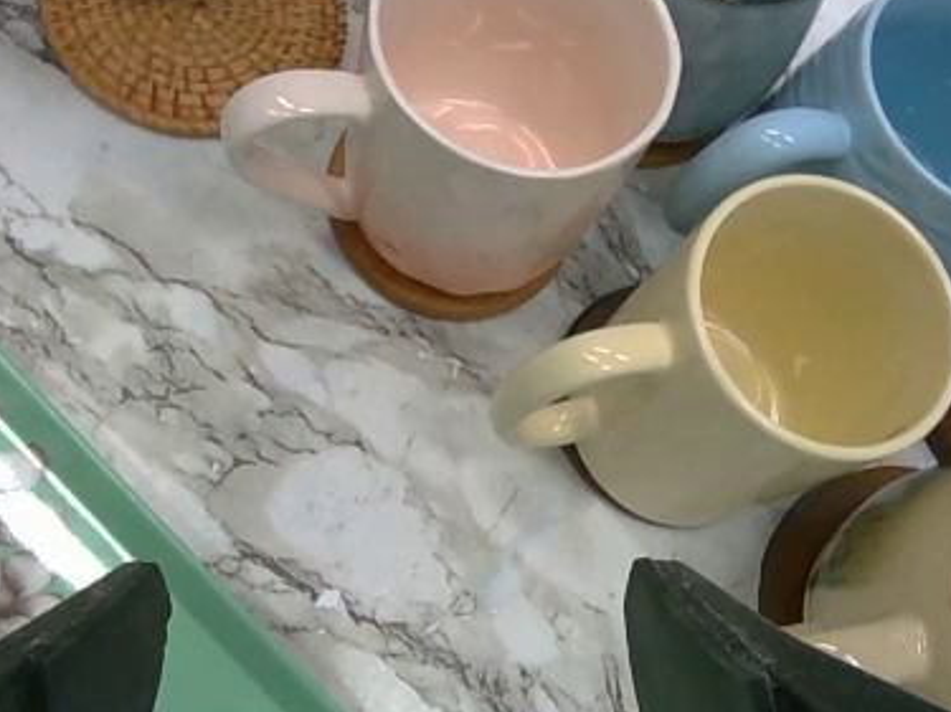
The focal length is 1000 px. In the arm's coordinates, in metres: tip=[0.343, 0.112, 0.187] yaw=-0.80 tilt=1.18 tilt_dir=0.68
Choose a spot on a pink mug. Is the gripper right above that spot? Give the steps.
Pink mug: pixel (518, 82)
Going straight down, the gripper lands at: (300, 665)
Offset right in the image ≈ 0.062 m
Offset up in the image ≈ 0.183 m
Image right, in the arm's axes = (cos(yaw), sin(yaw)) = (cos(-0.80), sin(-0.80)) = (0.697, -0.717)
Image up, in the arm's axes = (-sin(yaw), cos(yaw)) = (0.717, 0.697)
Move = offset right · image right + offset up · image up = 0.062 · (0.697, -0.717) + 0.183 · (0.717, 0.697) = (0.174, 0.083) m
New position = tip + move = (0.343, 0.112) + (0.174, 0.083) = (0.517, 0.195) m
Length of the move = √(0.174² + 0.083²) = 0.193 m
Lined up (within 0.02 m)? 0.193 ≥ 0.02, so no
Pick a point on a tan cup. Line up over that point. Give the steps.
Tan cup: pixel (787, 350)
Going straight down, the gripper lands at: (300, 665)
Offset right in the image ≈ 0.156 m
Offset up in the image ≈ 0.100 m
Image right, in the arm's axes = (cos(yaw), sin(yaw)) = (cos(-0.80), sin(-0.80)) = (0.697, -0.717)
Image up, in the arm's axes = (-sin(yaw), cos(yaw)) = (0.717, 0.697)
Move = offset right · image right + offset up · image up = 0.156 · (0.697, -0.717) + 0.100 · (0.717, 0.697) = (0.180, -0.042) m
New position = tip + move = (0.343, 0.112) + (0.180, -0.042) = (0.523, 0.070) m
Length of the move = √(0.180² + (-0.042)²) = 0.185 m
Lined up to begin with (within 0.02 m)? 0.185 ≥ 0.02, so no
